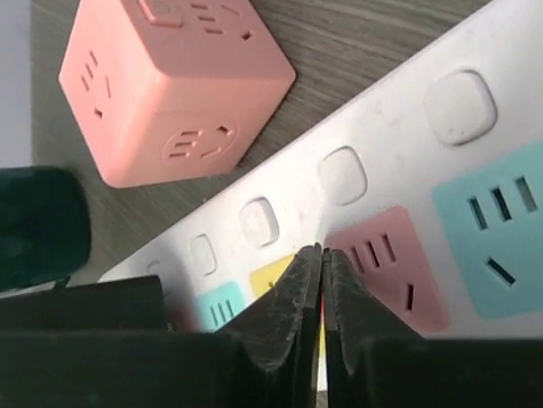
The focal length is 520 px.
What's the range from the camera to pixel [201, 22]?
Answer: Looking through the camera, pixel [201, 22] is about 0.182m away.
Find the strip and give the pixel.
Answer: [538, 134]
